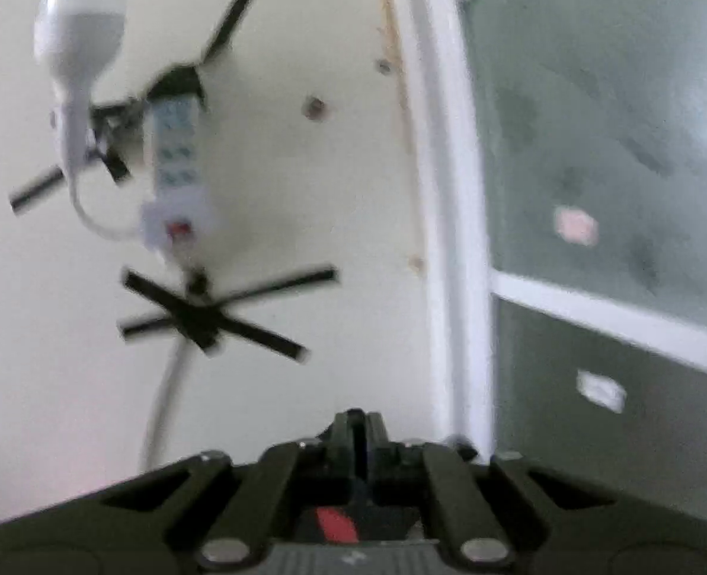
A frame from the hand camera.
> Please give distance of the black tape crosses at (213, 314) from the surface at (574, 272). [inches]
About 12.5 inches
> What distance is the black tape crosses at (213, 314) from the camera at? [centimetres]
About 40.7 centimetres
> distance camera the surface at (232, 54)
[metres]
About 0.375 metres
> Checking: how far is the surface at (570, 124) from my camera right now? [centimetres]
About 27.0 centimetres
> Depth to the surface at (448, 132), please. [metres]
About 0.403 metres
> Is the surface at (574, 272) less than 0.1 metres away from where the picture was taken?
No
